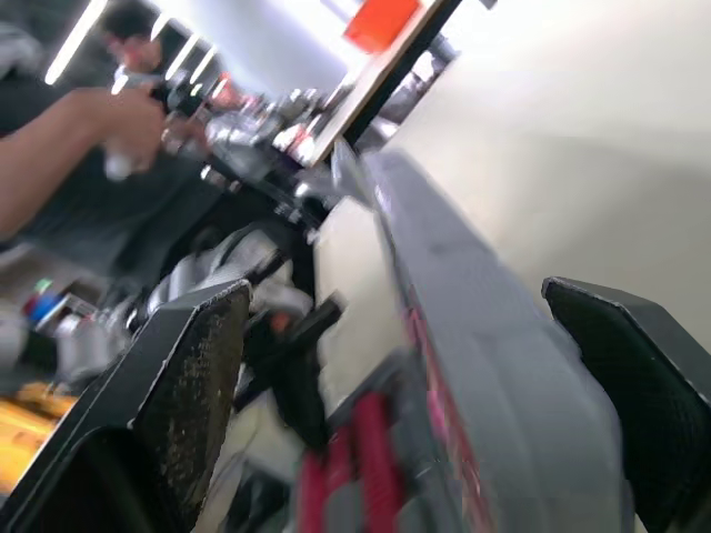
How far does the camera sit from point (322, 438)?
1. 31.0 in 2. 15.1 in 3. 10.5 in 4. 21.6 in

3

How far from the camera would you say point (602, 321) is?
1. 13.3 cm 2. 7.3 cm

2

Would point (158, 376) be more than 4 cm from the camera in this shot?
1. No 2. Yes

2

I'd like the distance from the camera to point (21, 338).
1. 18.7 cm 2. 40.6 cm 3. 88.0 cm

2

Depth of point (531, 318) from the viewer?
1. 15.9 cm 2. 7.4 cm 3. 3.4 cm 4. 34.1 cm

2

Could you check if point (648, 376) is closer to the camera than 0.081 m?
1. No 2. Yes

2

